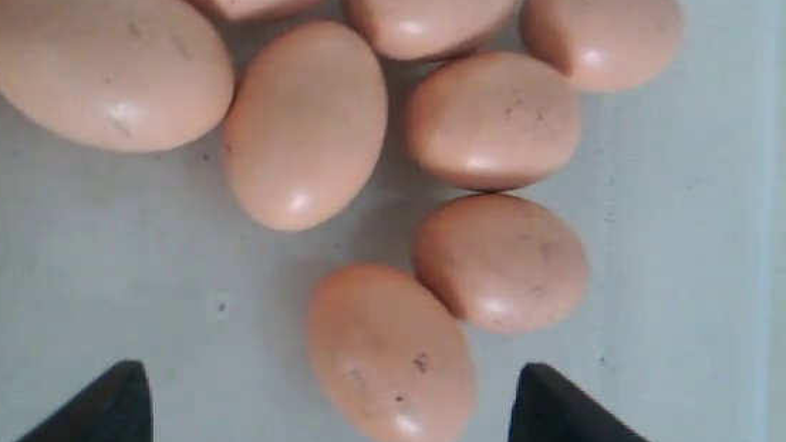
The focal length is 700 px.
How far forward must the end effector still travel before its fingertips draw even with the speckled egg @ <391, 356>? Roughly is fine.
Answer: 0.06 m
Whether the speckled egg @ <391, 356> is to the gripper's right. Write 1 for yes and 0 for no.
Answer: 1
